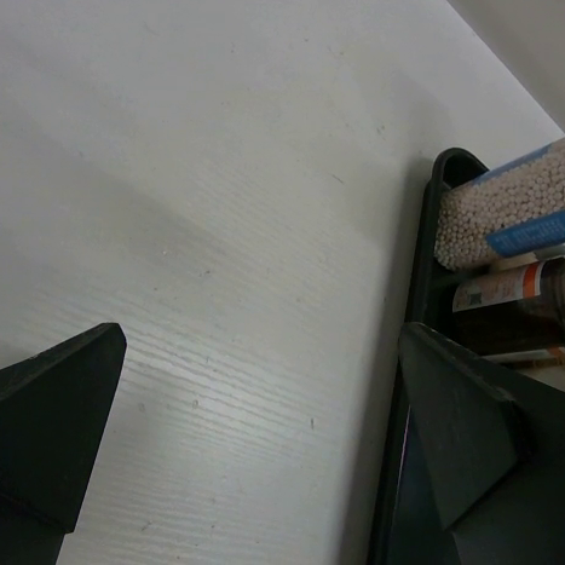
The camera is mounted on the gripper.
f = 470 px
[request] The brown jar seen at (537, 304) — how far ahead of the fingertips along the approach axis, in inches?
[reply] 3.3
[request] gripper has to go right for the brown jar seen at (537, 304)?
[reply] Yes
